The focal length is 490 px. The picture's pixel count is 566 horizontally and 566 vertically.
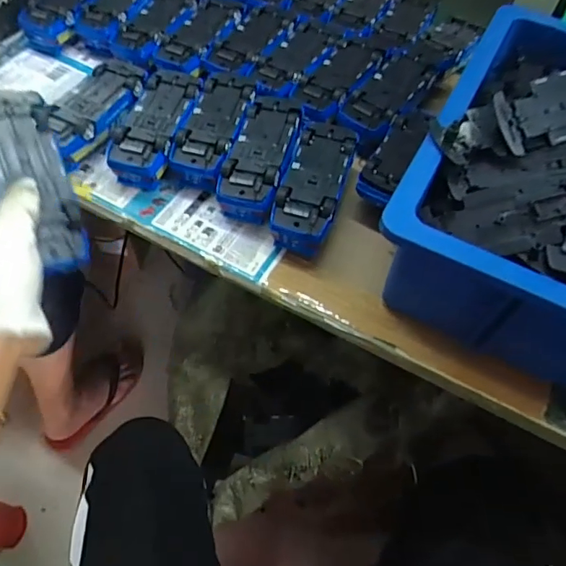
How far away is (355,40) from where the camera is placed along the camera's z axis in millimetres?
542

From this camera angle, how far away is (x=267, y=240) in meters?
0.437

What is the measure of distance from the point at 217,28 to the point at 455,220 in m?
0.367

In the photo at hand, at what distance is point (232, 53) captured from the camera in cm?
52.3

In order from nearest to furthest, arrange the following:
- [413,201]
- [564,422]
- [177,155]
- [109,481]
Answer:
[413,201] < [564,422] < [177,155] < [109,481]

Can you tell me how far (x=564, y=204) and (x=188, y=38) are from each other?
1.361 feet

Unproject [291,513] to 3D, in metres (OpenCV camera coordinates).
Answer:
(0.015, 0.409, 0.876)

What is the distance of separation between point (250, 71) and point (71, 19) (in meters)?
0.222

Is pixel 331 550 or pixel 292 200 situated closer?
pixel 292 200

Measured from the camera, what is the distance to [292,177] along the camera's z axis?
42.9 cm

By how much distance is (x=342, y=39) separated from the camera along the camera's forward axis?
0.542 meters

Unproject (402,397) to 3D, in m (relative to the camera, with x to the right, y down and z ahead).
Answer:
(0.139, 0.133, 0.575)

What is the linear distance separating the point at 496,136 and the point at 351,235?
0.483 feet

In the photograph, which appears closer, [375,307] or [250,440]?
[375,307]

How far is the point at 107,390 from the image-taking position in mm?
1053

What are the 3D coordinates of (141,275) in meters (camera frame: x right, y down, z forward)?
(-0.370, -0.020, 1.295)

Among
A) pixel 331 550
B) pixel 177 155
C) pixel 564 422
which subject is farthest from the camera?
pixel 331 550

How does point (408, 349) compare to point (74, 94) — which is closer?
point (408, 349)

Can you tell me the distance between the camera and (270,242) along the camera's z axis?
0.435 m

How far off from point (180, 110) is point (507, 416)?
1.278 ft

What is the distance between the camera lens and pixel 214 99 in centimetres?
47.6

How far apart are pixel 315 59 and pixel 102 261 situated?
2.669 feet

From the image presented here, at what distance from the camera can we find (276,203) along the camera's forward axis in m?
0.413
